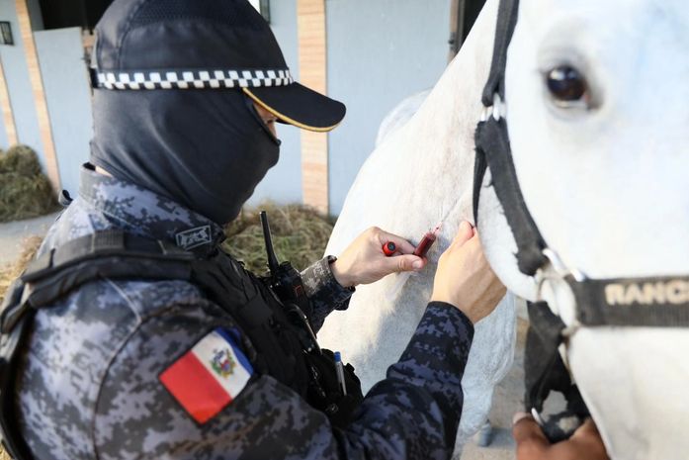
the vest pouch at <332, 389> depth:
95.1 cm
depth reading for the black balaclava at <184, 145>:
78.0 cm
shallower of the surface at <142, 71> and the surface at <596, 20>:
the surface at <596, 20>
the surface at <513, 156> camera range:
75.3 cm
